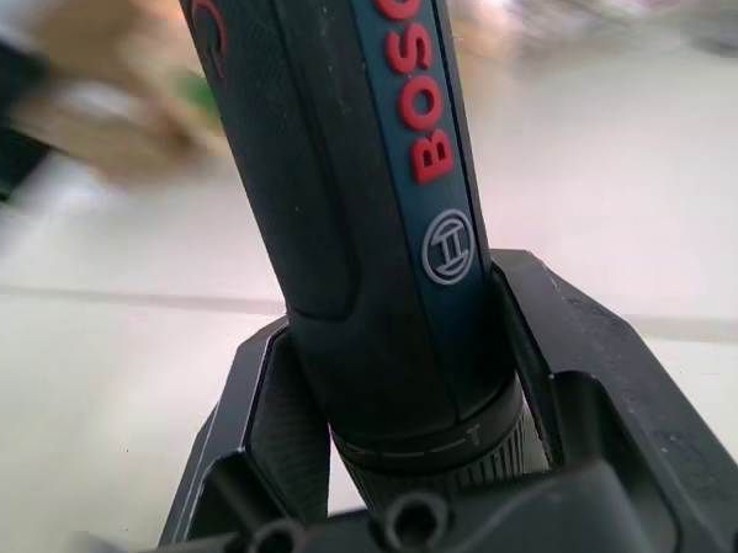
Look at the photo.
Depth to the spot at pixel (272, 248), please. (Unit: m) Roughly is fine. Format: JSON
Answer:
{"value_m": 0.07}
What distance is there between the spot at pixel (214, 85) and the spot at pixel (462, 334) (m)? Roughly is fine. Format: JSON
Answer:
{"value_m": 0.05}
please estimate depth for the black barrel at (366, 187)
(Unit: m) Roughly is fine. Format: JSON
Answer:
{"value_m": 0.06}
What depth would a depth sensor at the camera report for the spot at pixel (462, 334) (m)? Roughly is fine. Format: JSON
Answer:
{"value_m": 0.07}
